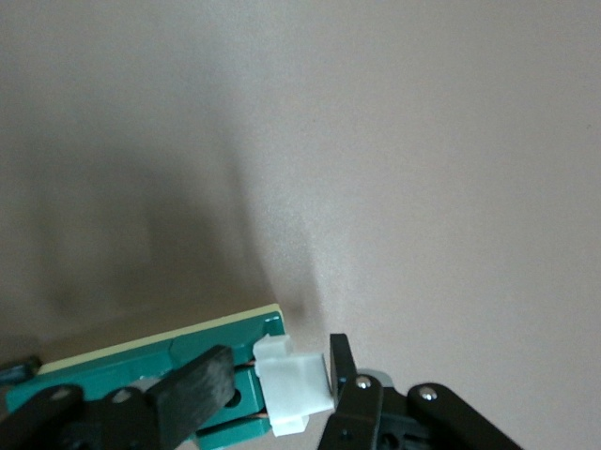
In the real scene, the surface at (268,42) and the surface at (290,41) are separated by 12 millimetres, point to point.
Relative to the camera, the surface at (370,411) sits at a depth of 99 millimetres.
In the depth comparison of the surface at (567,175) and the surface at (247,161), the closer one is the surface at (247,161).
